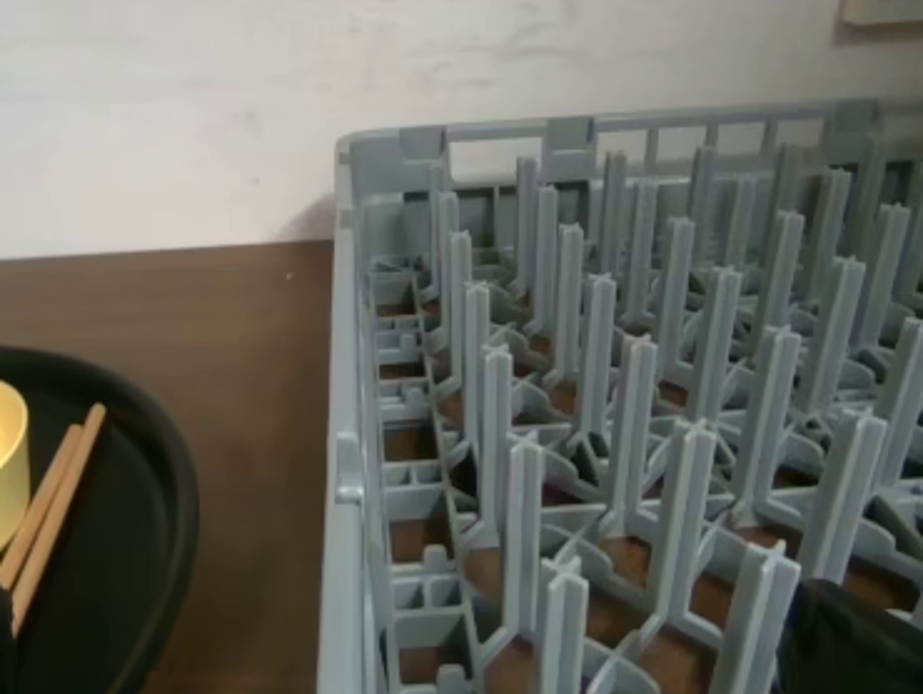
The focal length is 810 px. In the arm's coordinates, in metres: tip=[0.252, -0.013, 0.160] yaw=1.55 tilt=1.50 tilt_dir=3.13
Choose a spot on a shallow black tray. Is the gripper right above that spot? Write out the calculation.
Shallow black tray: at (113, 587)
Spot straight below the gripper: below the image
Offset right in the image ≈ -0.123 m
Offset up in the image ≈ 0.163 m
Image right, in the arm's axes = (cos(yaw), sin(yaw)) = (cos(1.55), sin(1.55)) = (0.021, 1.000)
Image up, in the arm's axes = (-sin(yaw), cos(yaw)) = (-1.000, 0.021)
Move = offset right × image right + offset up × image up = -0.123 × (0.021, 1.000) + 0.163 × (-1.000, 0.021) = (-0.166, -0.120) m
Goal = tip + move = (0.252, -0.013) + (-0.166, -0.120) = (0.086, -0.133) m
Length of the move = √((-0.166)² + (-0.120)²) = 0.205 m
Lined up (within 0.02 m)? 0.205 ≥ 0.02, so no
